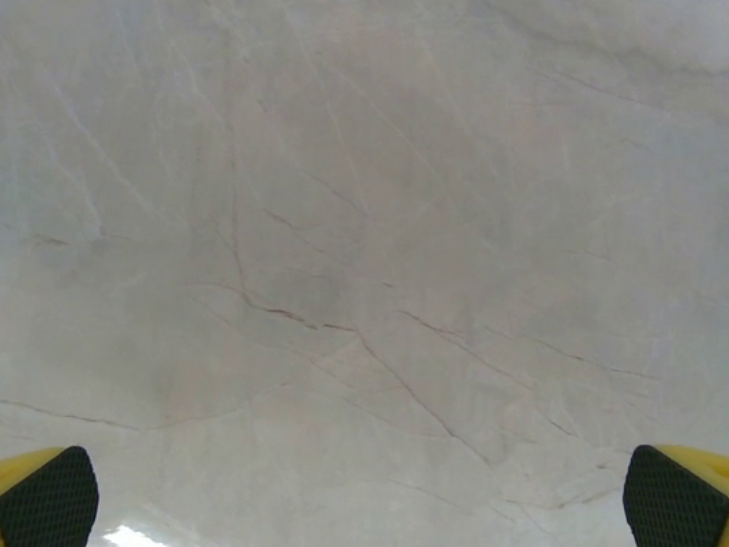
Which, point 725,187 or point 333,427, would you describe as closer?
point 333,427

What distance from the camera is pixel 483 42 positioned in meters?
0.182

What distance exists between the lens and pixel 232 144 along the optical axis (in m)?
0.168

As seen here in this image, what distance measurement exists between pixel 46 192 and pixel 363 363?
0.109 meters

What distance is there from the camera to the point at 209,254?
165 mm

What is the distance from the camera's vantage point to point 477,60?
0.593 feet

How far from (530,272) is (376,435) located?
7.2 centimetres

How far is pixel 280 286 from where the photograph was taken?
167 mm

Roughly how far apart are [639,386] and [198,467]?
0.144 metres

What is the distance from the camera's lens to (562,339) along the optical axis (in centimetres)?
17.8

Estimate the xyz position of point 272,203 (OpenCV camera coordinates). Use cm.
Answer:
(-2.9, -2.2, 16.9)

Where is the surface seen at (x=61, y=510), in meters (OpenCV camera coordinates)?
(-0.048, 0.037, 0.084)

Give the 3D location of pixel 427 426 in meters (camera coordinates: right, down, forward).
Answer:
(0.020, 0.048, 0.170)

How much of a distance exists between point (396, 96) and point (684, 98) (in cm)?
10.3

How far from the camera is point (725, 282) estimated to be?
188 mm

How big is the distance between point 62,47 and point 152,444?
12.4cm

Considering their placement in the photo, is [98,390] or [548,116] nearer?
[98,390]

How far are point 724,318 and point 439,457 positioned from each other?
4.32 inches

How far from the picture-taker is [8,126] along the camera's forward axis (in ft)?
0.523

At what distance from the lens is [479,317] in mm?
175

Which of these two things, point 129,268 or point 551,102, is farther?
point 551,102
